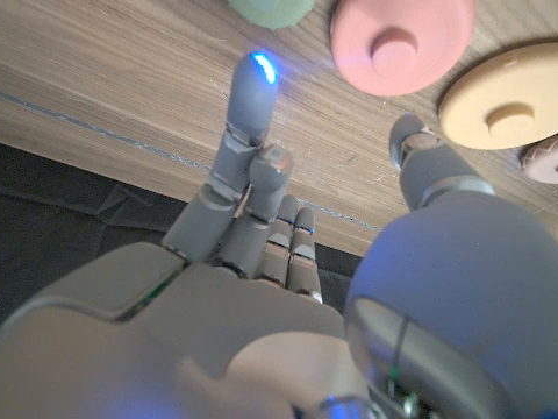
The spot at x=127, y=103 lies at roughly 32.2 cm from the camera.
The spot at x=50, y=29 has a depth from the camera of 24.3 cm.
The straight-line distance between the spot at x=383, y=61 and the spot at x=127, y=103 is 29.6 cm.
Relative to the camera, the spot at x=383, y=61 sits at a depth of 16.6 cm.
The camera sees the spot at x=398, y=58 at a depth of 16.2 cm.
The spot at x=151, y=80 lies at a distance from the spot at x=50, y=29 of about 8.4 cm.
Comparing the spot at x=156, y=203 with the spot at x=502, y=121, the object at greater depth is the spot at x=156, y=203.
